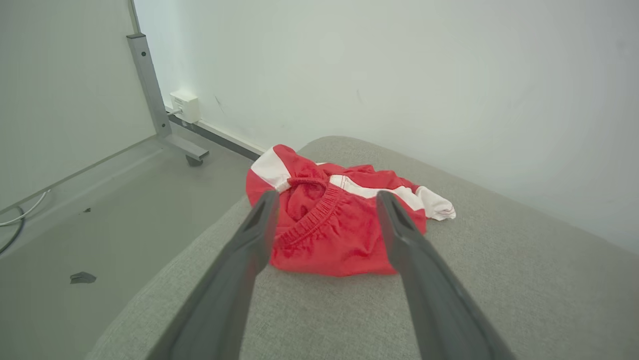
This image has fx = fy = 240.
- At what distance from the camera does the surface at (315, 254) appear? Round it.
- 20 cm
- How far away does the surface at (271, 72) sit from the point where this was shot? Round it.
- 64 cm
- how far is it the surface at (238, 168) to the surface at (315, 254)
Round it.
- 70 cm
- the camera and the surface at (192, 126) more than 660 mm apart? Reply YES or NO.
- YES
